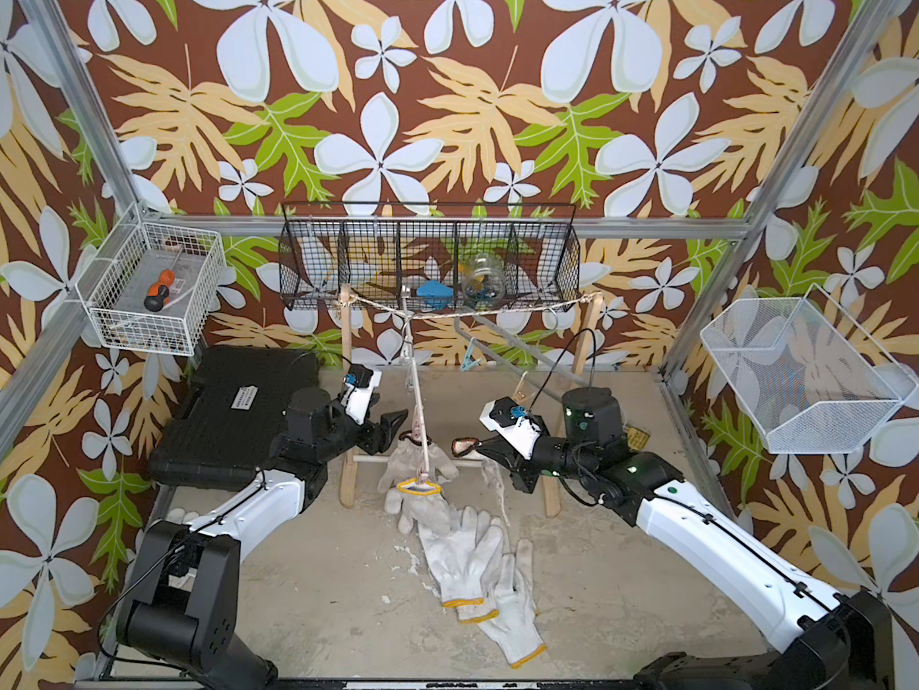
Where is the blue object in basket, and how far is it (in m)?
(433, 293), 0.959 m
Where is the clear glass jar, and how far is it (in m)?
(485, 284), 0.995 m
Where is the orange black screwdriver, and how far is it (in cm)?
(159, 294), 81.2 cm
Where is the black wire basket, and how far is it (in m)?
(402, 255), 0.993 m
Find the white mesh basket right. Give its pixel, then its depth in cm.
(809, 378), 82.7 cm
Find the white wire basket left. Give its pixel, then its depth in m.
(154, 285), 0.815 m
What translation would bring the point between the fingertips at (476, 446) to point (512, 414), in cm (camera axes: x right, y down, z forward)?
3.1, -5.1, -12.3
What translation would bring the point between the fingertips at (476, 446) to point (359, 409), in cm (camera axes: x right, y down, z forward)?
-18.7, -5.9, 0.7
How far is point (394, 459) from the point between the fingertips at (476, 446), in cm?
20.1
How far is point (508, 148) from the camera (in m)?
0.85
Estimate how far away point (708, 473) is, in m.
1.09
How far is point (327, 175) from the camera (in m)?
0.90
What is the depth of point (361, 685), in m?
0.79
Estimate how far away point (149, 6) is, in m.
0.71
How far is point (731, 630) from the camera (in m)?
0.84
